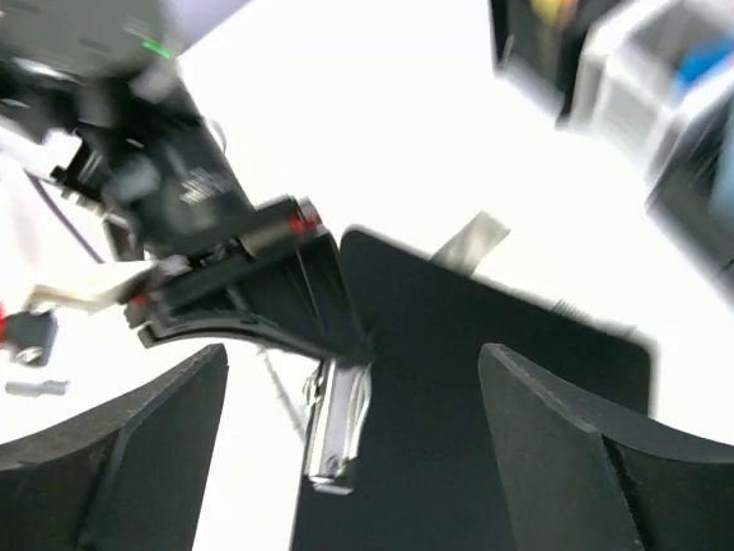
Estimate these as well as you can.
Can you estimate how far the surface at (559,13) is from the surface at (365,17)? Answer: 11.9 in.
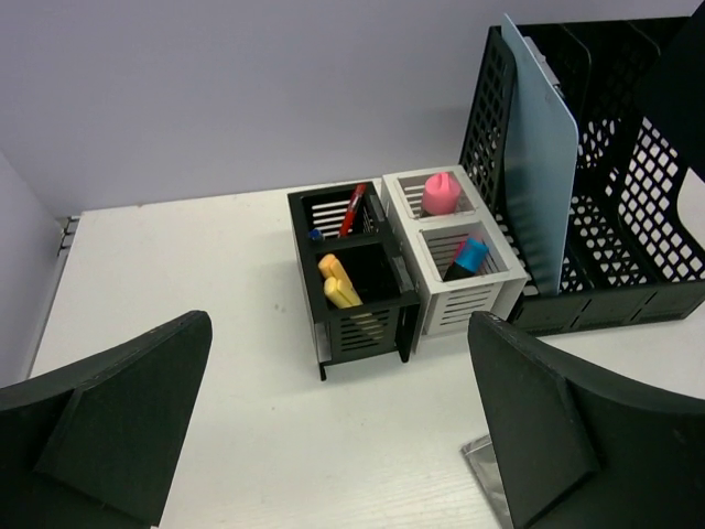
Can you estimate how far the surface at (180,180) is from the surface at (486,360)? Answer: 25.5 in.
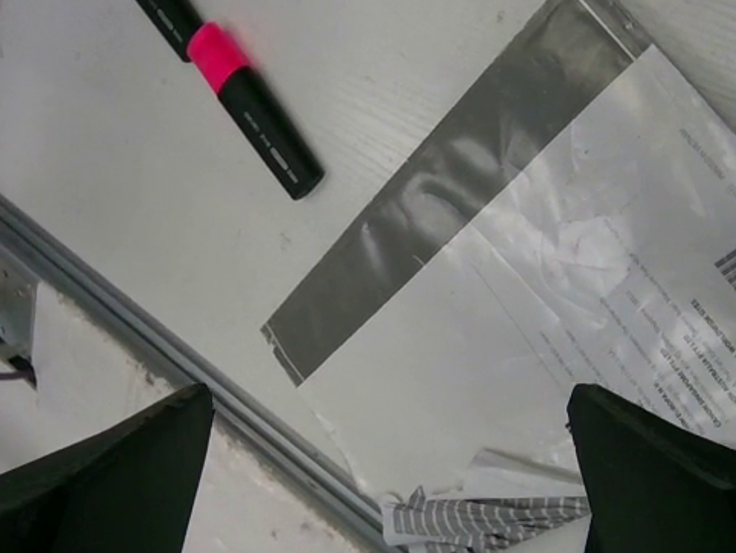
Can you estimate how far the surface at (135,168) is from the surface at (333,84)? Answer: 6.9 in.
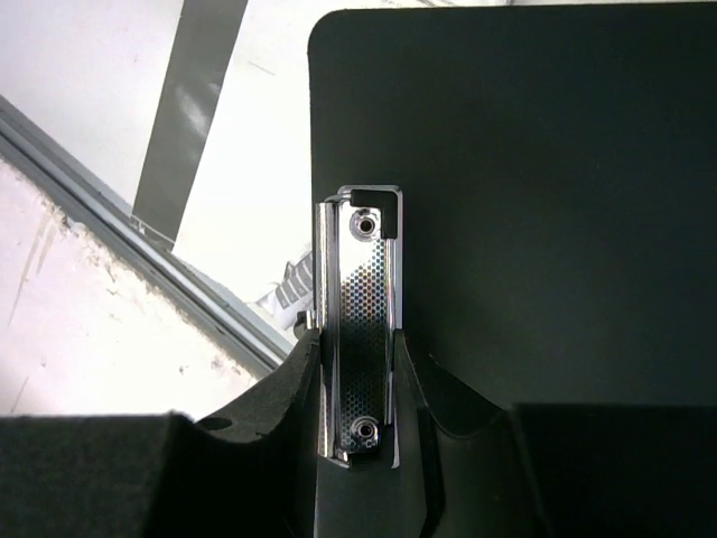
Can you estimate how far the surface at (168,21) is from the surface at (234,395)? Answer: 10.5 in.
